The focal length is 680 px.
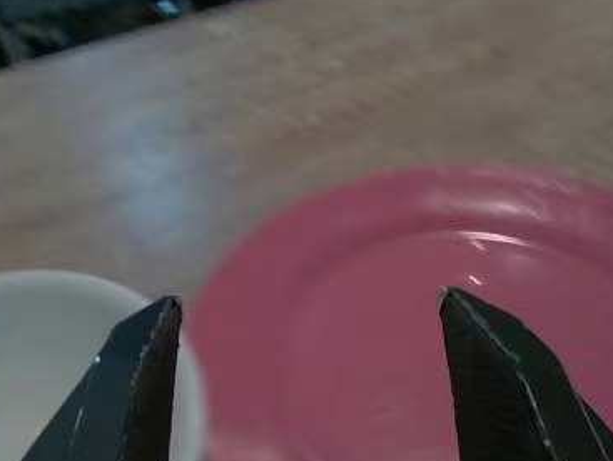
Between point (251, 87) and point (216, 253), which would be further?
point (251, 87)

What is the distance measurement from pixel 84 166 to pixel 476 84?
0.24 m

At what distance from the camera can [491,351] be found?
0.09 meters

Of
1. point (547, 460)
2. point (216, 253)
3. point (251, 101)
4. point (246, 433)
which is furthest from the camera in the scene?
point (251, 101)

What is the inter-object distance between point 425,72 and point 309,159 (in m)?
0.12

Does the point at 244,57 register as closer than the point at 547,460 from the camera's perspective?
No

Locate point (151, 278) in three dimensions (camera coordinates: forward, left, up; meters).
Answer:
(0.299, 0.068, -0.021)

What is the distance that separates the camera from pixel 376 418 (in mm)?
219

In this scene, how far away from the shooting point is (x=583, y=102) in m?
0.39

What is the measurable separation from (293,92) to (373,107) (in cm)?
5.9

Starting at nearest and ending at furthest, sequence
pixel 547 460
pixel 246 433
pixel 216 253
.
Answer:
pixel 547 460 < pixel 246 433 < pixel 216 253

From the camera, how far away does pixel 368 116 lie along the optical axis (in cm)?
40.6

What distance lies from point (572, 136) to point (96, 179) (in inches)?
10.01

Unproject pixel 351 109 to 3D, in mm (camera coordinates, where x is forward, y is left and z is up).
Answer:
(416, -28, 73)

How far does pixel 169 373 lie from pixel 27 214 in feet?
0.95

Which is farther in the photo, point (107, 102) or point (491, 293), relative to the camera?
point (107, 102)

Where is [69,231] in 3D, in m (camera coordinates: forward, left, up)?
(0.337, 0.118, 0.000)

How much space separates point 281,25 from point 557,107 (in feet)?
0.78

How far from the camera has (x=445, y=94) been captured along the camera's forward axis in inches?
16.44

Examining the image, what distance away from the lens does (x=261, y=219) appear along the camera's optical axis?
0.33 metres

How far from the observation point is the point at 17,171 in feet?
1.30

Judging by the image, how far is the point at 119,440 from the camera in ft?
0.24

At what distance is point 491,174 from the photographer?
0.30m
